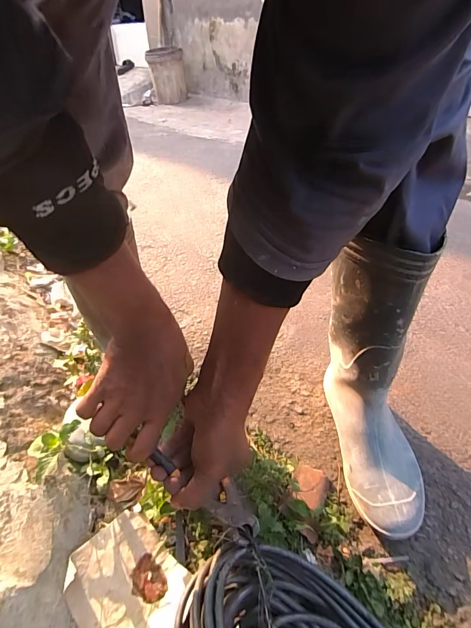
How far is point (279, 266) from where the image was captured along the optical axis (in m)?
0.282

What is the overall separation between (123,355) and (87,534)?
295 millimetres

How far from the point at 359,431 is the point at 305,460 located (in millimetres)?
108

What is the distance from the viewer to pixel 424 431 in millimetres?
544

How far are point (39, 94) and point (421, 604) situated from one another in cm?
59.7

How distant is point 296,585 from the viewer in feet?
1.272

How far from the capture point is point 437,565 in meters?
0.426

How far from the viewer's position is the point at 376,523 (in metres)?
0.437

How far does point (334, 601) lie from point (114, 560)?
0.266m

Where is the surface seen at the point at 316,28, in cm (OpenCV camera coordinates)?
(4.0, -14.1, 17.9)

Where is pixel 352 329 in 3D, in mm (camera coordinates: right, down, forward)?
(137, 18, 423)

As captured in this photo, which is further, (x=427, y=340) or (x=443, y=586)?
(x=427, y=340)

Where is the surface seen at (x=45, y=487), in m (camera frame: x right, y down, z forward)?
(-0.255, 0.232, 0.485)

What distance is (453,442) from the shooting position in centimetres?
52.6

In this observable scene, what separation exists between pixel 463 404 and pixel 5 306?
93.0cm

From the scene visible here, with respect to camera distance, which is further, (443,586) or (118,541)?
(118,541)

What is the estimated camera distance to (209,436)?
358 mm

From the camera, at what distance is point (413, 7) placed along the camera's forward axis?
0.539ft

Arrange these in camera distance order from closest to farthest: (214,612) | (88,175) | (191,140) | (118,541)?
(88,175), (214,612), (118,541), (191,140)

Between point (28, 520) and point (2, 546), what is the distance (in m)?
0.036

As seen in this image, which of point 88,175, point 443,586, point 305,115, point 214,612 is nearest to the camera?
point 305,115

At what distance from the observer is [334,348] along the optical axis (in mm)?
525

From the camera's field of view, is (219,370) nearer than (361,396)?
Yes
